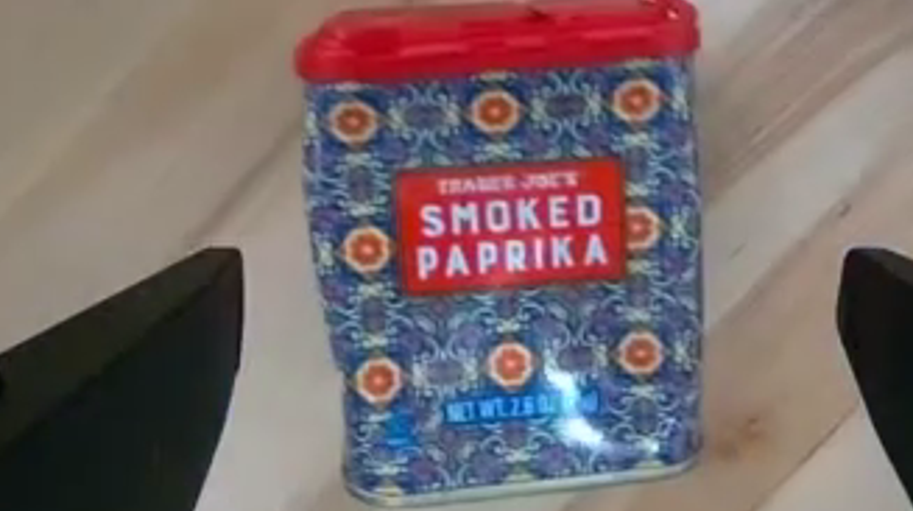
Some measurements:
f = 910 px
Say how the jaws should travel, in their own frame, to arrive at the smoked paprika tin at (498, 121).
5 millimetres left, then 7 millimetres up, then 40 millimetres forward
